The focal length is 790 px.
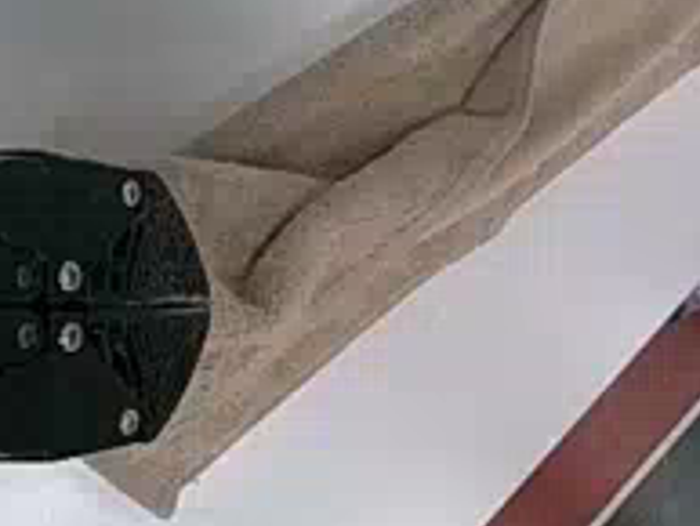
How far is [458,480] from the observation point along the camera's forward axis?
53.0 cm

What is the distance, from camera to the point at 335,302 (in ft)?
1.217

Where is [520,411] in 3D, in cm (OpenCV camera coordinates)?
(11.9, 10.4, 53.4)

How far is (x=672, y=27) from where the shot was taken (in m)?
0.410

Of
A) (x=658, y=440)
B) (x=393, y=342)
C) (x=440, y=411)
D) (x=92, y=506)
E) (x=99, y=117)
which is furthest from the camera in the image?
(x=658, y=440)

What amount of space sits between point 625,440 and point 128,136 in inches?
106.51

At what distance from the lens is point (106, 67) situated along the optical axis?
10.98 inches

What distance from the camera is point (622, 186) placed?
1.573ft

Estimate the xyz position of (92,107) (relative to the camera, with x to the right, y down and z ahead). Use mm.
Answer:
(-84, -52, 283)

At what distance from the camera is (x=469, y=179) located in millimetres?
366

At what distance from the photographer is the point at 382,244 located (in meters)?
0.359

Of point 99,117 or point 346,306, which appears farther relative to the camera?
point 346,306

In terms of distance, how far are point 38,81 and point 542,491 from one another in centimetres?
245.5

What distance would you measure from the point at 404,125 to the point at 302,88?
5.6 centimetres

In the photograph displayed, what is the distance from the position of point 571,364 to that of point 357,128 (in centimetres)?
28.6

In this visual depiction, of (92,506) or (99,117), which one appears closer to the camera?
(99,117)

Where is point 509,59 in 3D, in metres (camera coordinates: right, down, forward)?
(0.074, -0.094, 0.361)

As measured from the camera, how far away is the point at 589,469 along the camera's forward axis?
8.606 ft

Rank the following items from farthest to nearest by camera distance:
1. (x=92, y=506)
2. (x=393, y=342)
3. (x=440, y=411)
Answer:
(x=440, y=411)
(x=393, y=342)
(x=92, y=506)

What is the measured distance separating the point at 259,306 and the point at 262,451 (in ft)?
0.360

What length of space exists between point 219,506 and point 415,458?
133 millimetres

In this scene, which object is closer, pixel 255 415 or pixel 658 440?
pixel 255 415

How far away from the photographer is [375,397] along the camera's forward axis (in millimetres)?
438
